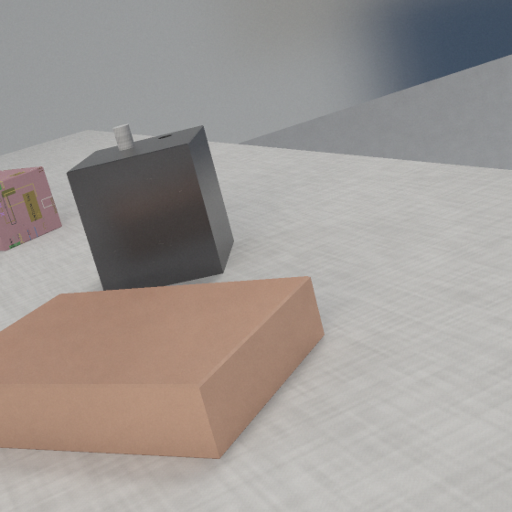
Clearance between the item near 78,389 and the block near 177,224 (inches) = 2.3
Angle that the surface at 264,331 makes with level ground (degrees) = 89
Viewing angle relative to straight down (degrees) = 74
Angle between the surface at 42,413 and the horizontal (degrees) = 90
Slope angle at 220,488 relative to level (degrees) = 0
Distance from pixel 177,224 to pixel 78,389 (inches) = 6.5
